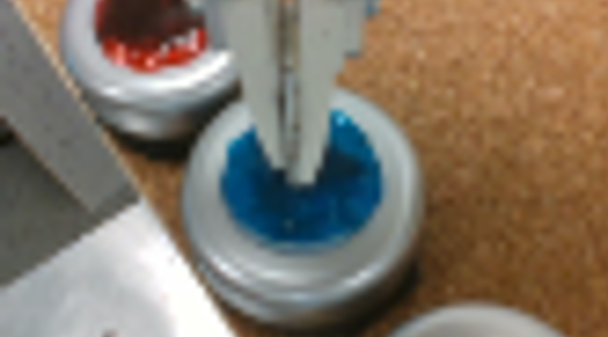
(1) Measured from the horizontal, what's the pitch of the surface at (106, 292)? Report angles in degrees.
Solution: 0
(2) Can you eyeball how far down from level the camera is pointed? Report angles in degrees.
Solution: 64
